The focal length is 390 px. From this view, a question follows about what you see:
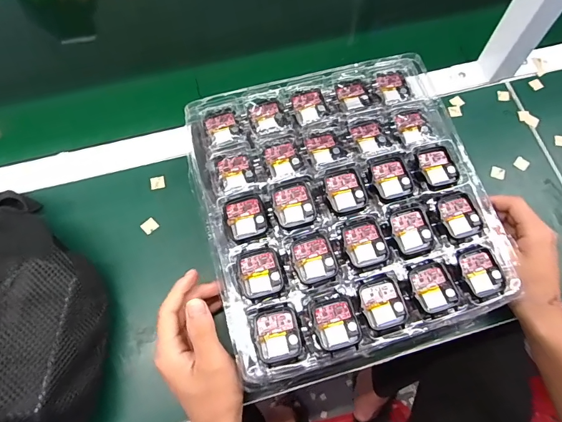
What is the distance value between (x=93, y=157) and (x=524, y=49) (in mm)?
573

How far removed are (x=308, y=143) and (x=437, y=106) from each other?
0.480 ft

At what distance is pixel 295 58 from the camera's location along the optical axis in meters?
1.003

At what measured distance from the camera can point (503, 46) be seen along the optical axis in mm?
488

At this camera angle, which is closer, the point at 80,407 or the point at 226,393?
the point at 226,393

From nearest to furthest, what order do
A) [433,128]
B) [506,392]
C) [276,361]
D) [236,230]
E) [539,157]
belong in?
[276,361] < [236,230] < [433,128] < [539,157] < [506,392]

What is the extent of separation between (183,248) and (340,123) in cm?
23.6

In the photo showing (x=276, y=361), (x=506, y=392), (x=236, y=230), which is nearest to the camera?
(x=276, y=361)

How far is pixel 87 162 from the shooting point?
1.689 ft

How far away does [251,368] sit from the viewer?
33.5 centimetres

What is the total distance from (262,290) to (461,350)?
41.6 centimetres

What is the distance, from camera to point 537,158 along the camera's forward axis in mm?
489

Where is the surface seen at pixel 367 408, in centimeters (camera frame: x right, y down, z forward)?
(19.6, 44.4, 86.4)

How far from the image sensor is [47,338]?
36.5 cm

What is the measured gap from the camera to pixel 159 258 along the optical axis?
0.470 metres

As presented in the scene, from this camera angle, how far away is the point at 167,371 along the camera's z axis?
0.347 meters

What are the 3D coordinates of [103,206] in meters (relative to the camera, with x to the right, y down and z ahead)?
(-0.211, -0.006, 0.481)

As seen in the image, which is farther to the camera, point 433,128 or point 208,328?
point 433,128

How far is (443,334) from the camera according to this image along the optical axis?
41.1 cm

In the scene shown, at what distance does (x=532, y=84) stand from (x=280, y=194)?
426mm

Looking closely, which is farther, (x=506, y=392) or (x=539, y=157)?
(x=506, y=392)

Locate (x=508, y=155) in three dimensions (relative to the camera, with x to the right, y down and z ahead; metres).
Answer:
(0.301, -0.073, 0.496)

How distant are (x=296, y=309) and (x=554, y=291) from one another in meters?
0.261
